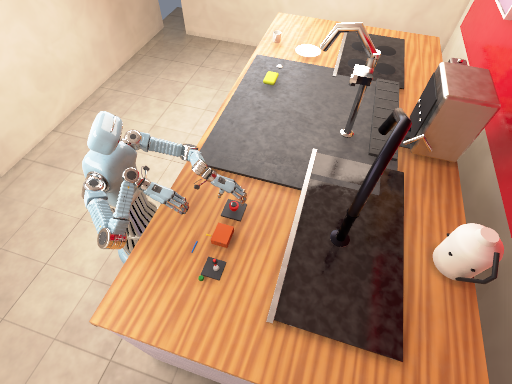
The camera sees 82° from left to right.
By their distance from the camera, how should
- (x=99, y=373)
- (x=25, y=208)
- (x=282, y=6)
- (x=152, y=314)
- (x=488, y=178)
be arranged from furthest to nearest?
1. (x=282, y=6)
2. (x=25, y=208)
3. (x=488, y=178)
4. (x=99, y=373)
5. (x=152, y=314)

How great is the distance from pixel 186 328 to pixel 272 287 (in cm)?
43.2

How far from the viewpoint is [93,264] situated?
2.43m

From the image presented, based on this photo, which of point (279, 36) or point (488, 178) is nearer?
point (488, 178)

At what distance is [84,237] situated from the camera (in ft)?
8.45

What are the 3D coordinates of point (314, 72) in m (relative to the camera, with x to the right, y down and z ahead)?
(0.502, -1.025, 2.546)

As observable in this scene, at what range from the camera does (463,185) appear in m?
2.54

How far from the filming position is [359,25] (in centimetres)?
152.5

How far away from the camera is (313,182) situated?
1.81 m

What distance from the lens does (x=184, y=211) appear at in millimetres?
1395

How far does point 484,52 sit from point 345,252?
2.26 meters

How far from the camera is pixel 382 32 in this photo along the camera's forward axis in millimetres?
3064

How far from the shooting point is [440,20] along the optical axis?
12.038ft

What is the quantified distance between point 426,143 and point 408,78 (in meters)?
1.01

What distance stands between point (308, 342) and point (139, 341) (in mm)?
752

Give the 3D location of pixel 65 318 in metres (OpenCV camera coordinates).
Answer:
(-1.397, 0.928, 2.176)

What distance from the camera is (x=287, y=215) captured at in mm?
1690

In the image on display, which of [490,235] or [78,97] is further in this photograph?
[78,97]

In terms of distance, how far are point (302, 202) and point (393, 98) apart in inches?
50.05

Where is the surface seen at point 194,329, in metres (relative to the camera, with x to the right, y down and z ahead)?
(-0.273, 0.611, 1.318)

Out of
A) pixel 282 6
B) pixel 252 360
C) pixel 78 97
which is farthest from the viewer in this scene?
pixel 282 6

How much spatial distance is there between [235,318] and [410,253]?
965 mm

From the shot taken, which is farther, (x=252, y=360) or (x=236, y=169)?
(x=236, y=169)
